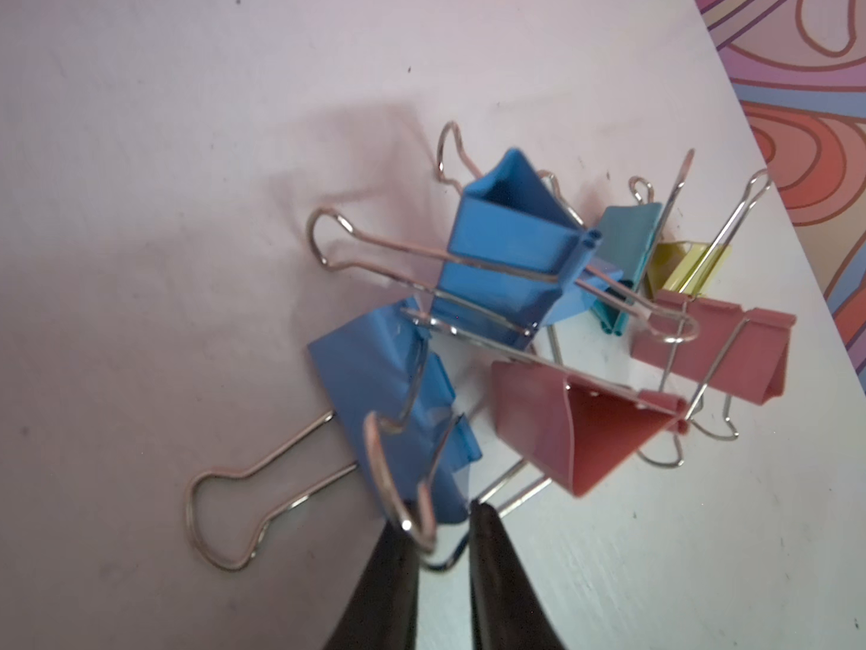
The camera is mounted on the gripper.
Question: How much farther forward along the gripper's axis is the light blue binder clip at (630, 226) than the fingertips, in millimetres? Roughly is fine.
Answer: Approx. 106 mm

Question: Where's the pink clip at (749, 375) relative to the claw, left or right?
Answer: Right

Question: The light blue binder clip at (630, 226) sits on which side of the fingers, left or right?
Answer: Right

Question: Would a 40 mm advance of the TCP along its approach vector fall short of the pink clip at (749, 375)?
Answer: Yes

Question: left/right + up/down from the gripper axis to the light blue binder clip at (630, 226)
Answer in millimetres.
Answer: Right 83 mm, up 37 mm

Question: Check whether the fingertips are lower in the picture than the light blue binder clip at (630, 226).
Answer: Yes

